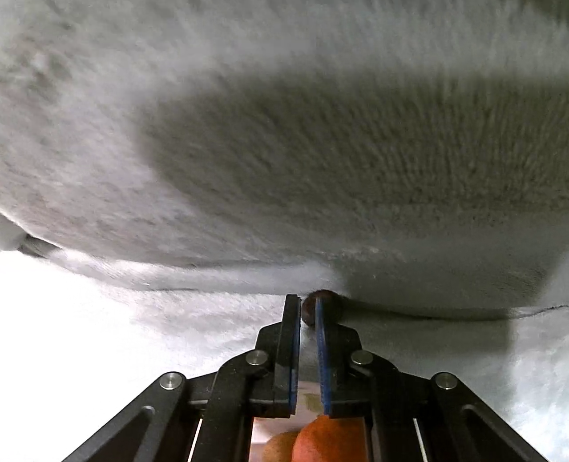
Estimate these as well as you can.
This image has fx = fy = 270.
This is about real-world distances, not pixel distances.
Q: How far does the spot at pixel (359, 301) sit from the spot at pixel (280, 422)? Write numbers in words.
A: seven centimetres
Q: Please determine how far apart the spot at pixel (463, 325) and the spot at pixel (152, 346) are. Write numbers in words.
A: eighteen centimetres
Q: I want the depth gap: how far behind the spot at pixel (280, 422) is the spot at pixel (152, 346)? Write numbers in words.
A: four centimetres
